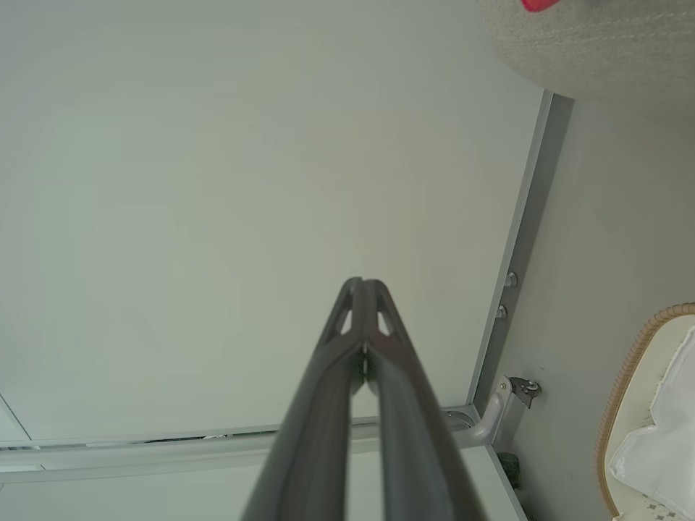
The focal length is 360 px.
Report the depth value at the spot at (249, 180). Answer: About 63.4 centimeters.
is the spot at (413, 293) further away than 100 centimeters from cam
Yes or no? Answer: no
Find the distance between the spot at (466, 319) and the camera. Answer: Maybe 84.5 centimeters.
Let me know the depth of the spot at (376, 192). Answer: About 67.1 centimeters.
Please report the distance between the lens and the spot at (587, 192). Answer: Roughly 62.5 centimeters from the viewpoint.
